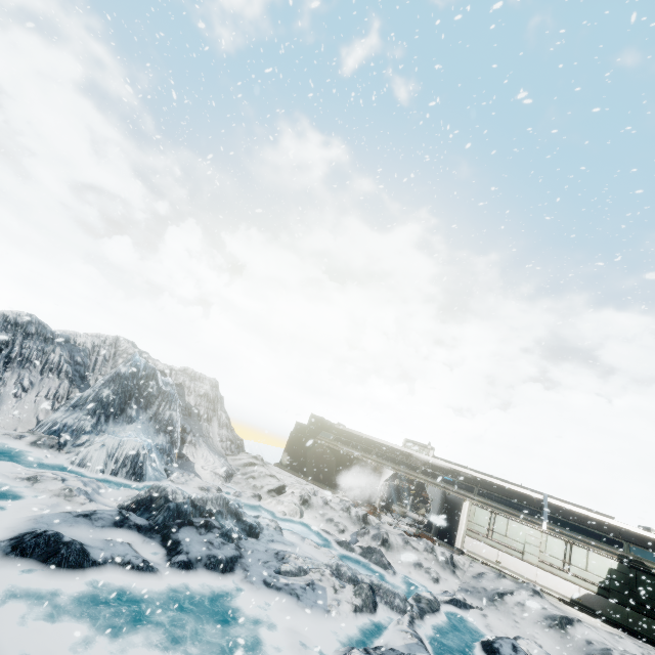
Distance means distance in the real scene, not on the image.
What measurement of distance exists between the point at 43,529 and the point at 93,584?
1.82 meters

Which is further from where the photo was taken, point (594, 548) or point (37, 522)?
point (594, 548)

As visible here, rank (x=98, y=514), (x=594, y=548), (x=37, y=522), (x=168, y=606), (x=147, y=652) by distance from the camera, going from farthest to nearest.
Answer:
(x=594, y=548), (x=98, y=514), (x=37, y=522), (x=168, y=606), (x=147, y=652)

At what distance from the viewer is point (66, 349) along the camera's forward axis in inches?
801

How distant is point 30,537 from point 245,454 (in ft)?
60.9

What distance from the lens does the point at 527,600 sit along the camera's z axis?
577 inches

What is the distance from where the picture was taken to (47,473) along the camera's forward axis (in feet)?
37.5

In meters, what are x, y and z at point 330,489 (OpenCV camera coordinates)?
(0.18, 11.66, 23.55)

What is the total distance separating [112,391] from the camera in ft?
61.7

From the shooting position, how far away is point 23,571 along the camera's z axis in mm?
7008

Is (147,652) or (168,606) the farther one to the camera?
(168,606)

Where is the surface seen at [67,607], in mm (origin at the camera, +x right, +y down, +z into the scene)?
(-5365, 5766, 6746)

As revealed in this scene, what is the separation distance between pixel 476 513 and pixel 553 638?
267 inches

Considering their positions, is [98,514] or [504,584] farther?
[504,584]

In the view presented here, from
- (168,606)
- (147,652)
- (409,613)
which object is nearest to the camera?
(147,652)

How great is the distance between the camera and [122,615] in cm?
708

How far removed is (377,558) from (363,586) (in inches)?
193

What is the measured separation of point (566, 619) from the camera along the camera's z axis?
13578 mm

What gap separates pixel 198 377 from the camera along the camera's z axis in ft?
87.4

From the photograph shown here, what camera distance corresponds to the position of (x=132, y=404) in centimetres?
1942

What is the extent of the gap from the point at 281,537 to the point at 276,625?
5843mm

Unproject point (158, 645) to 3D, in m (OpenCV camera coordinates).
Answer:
(-3.42, 6.41, 6.61)

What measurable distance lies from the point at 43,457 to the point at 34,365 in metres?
7.24
